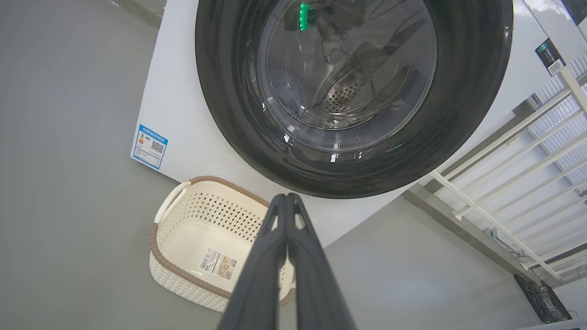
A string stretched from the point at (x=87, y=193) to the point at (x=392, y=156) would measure 23 inches.
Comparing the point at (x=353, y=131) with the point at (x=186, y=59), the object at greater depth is the point at (x=353, y=131).
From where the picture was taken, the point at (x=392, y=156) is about 16 inches away.
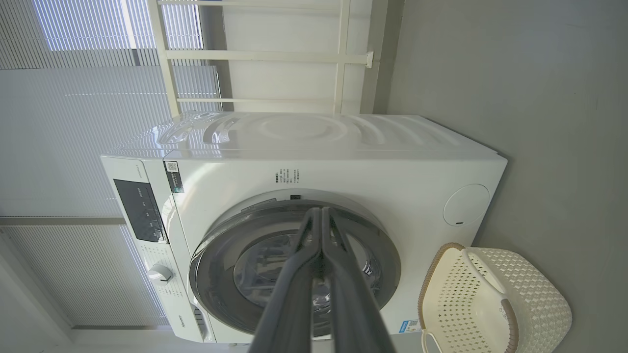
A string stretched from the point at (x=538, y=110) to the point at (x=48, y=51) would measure 70 inches.
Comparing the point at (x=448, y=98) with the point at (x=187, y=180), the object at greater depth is the point at (x=448, y=98).
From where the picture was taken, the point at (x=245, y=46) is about 40 inches away.
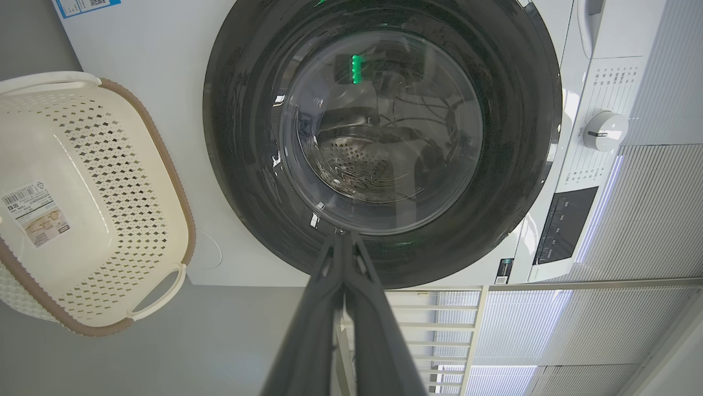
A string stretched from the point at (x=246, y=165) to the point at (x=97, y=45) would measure 10 inches.
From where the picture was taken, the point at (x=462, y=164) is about 15 inches away.
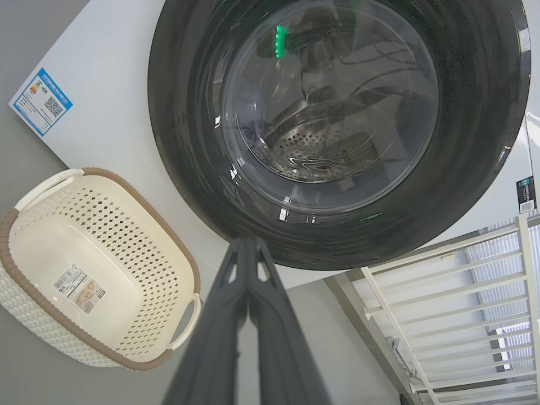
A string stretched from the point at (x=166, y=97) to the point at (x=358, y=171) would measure 12 inches.
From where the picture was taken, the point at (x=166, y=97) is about 14 inches away.
